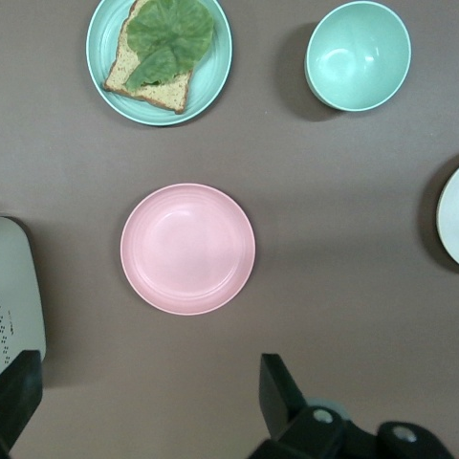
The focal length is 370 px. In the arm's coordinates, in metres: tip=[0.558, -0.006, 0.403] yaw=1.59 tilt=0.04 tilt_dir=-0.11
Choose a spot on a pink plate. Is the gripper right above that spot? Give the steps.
Pink plate: pixel (187, 239)
Spot straight below the gripper: (169, 241)
Gap right in the image ≈ 0.027 m
Gap up in the image ≈ 0.002 m
Image right, in the arm's axes = (cos(yaw), sin(yaw)) = (cos(1.59), sin(1.59)) = (-0.019, 1.000)
Image up, in the arm's axes = (-sin(yaw), cos(yaw)) = (-1.000, -0.019)
Move = gap right × image right + gap up × image up = 0.027 × (-0.019, 1.000) + 0.002 × (-1.000, -0.019) = (-0.003, 0.027) m
New position = tip + move = (0.558, -0.006) + (-0.003, 0.027) = (0.555, 0.021) m
Length of the move = √((-0.003)² + 0.027²) = 0.027 m
Lined up (within 0.02 m)? 0.027 ≥ 0.02, so no
